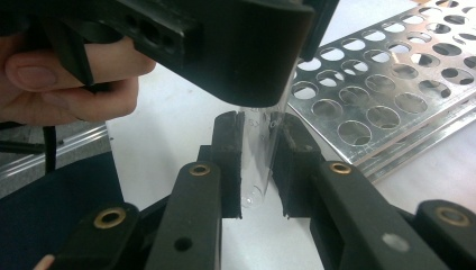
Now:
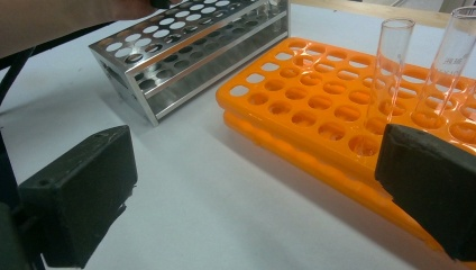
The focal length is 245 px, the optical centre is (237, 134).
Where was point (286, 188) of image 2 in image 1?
out of view
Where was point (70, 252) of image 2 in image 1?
on the gripper
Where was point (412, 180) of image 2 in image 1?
on the gripper
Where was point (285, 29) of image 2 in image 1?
out of view
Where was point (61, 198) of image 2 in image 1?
on the gripper
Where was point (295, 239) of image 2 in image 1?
out of view
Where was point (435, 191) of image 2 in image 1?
on the gripper
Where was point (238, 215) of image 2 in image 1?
out of view
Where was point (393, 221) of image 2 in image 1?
out of view
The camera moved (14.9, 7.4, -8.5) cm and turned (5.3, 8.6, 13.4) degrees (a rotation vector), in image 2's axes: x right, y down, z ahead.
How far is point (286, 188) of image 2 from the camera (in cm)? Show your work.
In image 1: out of view, so can't triangulate
Depth by eye ~ 19.9 cm
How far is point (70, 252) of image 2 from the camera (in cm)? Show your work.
In image 1: it moves with the camera, so can't triangulate
Depth by eye ~ 5.9 cm
